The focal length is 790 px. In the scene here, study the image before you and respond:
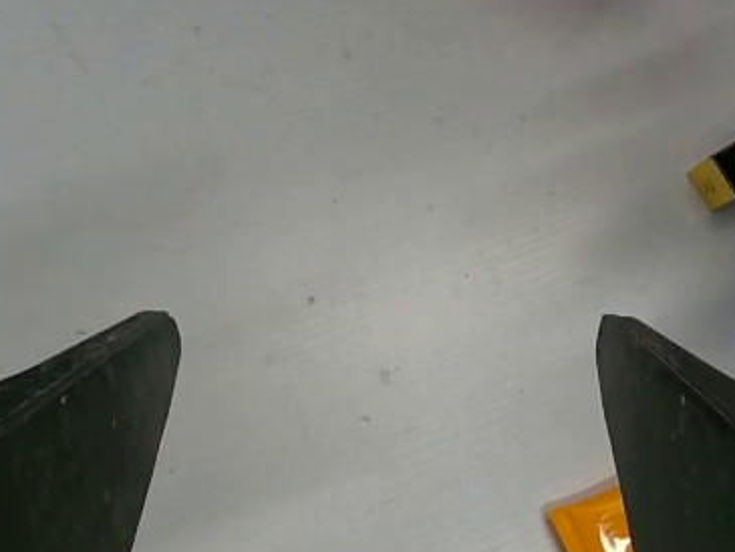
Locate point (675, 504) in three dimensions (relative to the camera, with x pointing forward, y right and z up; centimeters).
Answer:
(10.6, 4.2, -3.1)

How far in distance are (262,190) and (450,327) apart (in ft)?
0.335

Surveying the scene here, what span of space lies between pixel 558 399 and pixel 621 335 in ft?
0.701

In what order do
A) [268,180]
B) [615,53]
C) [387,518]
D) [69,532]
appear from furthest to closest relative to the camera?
1. [615,53]
2. [268,180]
3. [387,518]
4. [69,532]

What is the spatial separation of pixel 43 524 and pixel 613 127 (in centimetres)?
33.1

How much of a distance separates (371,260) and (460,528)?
11.8 centimetres

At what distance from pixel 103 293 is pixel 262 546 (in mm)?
122

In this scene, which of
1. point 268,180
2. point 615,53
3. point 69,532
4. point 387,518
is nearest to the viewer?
point 69,532

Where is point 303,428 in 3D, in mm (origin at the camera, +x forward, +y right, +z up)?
(330, -26, -62)

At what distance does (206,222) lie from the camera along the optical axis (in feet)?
1.137

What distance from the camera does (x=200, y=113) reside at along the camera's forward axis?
1.175ft

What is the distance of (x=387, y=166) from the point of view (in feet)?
1.180

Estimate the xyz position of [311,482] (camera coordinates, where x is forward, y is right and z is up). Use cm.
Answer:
(32.6, -2.2, -8.3)

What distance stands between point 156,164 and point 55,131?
0.046 m

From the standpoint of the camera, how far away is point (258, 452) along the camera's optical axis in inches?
12.87

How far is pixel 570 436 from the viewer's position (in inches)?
13.31

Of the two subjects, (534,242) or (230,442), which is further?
(534,242)

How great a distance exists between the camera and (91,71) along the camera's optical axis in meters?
0.358

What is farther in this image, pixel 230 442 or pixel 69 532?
pixel 230 442

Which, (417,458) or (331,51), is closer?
(417,458)

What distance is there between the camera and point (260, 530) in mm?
320

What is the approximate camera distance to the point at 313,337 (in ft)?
1.112

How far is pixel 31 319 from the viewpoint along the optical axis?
1.089 ft
